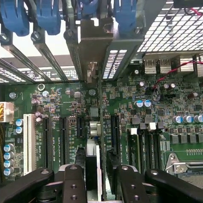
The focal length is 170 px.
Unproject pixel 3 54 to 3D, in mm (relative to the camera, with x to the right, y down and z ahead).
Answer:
(-71, -34, 115)

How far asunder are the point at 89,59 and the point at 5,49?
5.9cm

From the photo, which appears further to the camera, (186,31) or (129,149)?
(129,149)

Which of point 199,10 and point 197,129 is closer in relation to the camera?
point 199,10

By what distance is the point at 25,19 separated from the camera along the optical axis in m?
0.092

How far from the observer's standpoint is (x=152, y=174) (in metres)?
0.100

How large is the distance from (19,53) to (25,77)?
70 mm

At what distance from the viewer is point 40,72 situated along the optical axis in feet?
0.537

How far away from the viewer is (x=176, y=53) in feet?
0.604

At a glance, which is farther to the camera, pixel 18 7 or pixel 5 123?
pixel 5 123

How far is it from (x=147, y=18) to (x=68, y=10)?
53 millimetres

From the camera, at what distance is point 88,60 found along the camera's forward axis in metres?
0.132

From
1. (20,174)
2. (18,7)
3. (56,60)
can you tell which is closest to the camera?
(18,7)

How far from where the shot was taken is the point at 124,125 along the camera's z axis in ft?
0.675

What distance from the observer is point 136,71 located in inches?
7.99

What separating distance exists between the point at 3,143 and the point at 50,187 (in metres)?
0.137

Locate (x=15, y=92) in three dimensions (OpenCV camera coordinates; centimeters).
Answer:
(-10.8, -1.2, 20.2)

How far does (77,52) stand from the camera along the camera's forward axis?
0.116 meters

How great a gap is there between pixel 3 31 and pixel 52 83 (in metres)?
0.110

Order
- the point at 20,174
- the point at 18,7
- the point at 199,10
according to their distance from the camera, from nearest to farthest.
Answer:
1. the point at 18,7
2. the point at 199,10
3. the point at 20,174

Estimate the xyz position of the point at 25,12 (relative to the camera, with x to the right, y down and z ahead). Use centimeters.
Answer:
(-4.3, -5.1, 9.2)

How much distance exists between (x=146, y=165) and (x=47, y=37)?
17.6 cm

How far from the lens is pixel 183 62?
0.189 m
